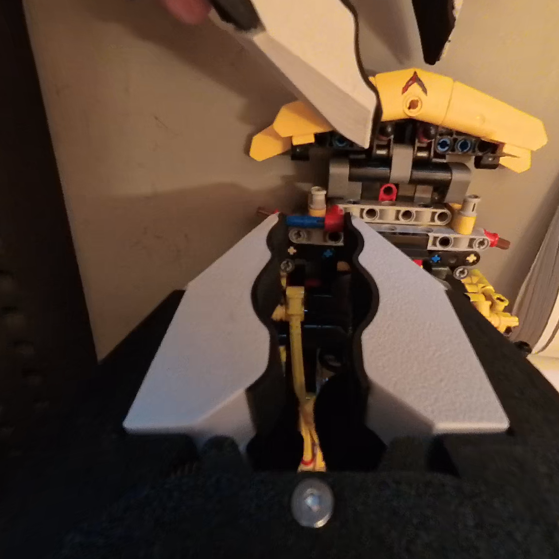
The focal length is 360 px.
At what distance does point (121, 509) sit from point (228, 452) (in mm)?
16

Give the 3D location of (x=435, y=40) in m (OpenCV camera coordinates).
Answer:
(0.053, -0.081, 0.109)

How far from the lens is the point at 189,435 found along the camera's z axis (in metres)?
0.067

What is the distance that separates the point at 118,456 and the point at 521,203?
18.7 cm

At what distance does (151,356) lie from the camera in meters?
0.081

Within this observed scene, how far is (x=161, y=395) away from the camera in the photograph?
7.3 cm

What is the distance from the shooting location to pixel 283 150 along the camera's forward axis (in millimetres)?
153

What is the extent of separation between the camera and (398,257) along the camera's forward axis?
103 millimetres

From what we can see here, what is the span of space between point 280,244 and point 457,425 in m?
0.078

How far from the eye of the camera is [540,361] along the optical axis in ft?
0.626

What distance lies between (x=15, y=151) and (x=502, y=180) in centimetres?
21.4

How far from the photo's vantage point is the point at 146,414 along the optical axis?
70 millimetres

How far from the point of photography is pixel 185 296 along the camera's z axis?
0.095 m

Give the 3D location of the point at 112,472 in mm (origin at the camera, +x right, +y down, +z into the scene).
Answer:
(-26, 30, 62)

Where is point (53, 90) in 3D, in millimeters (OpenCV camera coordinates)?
(-93, -80, 157)

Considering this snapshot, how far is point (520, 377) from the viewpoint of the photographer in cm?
6.8
